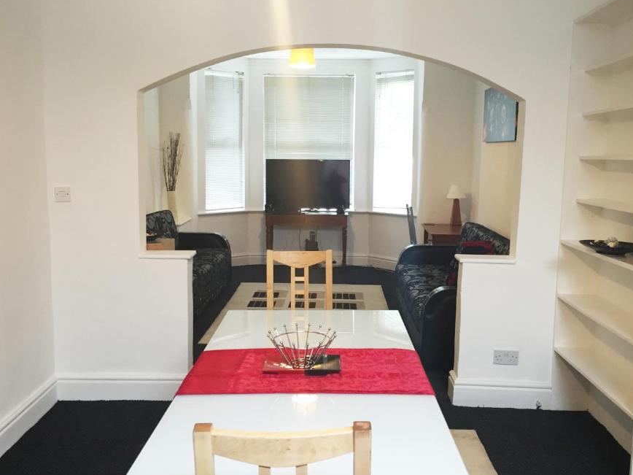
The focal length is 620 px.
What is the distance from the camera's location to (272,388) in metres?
2.03

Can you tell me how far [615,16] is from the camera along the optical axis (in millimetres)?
3159

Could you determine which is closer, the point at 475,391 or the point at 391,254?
the point at 475,391

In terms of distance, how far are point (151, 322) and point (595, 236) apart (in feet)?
8.57

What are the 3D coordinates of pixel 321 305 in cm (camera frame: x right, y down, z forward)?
(5, 64, 588)

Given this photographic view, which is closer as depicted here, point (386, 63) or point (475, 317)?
point (475, 317)

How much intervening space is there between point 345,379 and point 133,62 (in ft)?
7.53

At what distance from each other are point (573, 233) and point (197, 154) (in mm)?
4948

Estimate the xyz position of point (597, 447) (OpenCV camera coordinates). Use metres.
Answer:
(1.46, 1.09, 3.19)

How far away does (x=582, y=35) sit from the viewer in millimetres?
3335

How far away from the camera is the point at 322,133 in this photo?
7.93 m

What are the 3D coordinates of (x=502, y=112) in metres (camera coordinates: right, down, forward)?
(1.69, -1.13, 5.56)

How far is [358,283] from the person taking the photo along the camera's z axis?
694 centimetres

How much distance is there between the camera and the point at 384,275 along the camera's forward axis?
743 cm

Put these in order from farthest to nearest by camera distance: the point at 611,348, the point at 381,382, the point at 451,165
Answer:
the point at 451,165 → the point at 611,348 → the point at 381,382

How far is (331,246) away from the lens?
26.4 ft

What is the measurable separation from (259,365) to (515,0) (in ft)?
8.05

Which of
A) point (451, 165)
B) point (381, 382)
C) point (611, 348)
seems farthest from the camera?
point (451, 165)

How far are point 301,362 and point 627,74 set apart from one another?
7.68 feet

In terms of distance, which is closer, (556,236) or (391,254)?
(556,236)

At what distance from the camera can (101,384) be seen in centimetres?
370

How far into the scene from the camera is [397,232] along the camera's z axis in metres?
7.66

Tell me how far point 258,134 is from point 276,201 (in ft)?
3.10
